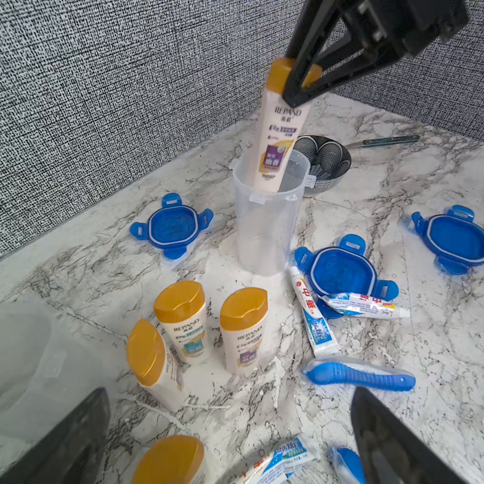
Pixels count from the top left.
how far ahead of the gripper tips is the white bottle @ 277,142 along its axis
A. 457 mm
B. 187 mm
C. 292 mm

B.

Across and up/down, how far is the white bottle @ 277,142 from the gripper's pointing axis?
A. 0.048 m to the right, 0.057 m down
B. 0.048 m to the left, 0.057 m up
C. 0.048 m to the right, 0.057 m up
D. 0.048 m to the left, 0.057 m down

C.

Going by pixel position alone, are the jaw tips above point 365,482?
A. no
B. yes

B.

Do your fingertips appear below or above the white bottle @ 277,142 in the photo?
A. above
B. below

B.

